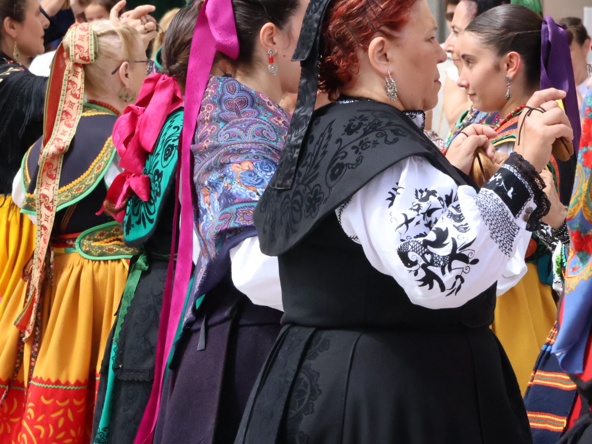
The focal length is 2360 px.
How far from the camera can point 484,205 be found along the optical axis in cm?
424

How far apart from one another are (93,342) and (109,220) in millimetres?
445

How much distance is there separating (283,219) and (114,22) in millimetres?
3544

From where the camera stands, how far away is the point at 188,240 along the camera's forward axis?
20.3 feet

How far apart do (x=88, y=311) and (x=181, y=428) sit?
1953mm

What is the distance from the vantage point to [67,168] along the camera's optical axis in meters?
7.80

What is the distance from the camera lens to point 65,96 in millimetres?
7932

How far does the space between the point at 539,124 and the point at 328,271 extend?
19.4 inches

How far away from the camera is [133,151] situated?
264 inches

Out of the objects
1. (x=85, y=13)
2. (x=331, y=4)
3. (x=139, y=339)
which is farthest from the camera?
(x=85, y=13)

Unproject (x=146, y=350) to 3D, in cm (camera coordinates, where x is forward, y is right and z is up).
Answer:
(685, -43, -37)

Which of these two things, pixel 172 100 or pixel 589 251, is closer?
pixel 589 251

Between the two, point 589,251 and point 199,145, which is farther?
point 199,145

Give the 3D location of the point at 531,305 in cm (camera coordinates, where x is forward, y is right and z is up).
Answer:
(687, 69, -24)

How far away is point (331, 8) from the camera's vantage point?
4736 millimetres

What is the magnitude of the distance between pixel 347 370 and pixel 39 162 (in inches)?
137

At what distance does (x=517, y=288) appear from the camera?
682 cm

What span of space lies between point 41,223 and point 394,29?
330cm

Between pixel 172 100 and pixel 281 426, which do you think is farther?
pixel 172 100

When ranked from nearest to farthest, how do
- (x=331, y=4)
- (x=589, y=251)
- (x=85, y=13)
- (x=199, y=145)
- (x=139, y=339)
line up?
(x=589, y=251) < (x=331, y=4) < (x=199, y=145) < (x=139, y=339) < (x=85, y=13)

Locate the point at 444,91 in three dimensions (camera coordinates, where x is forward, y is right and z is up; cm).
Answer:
(1158, 73, 64)

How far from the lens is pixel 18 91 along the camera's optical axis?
8748 millimetres

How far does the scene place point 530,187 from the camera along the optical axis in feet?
14.3
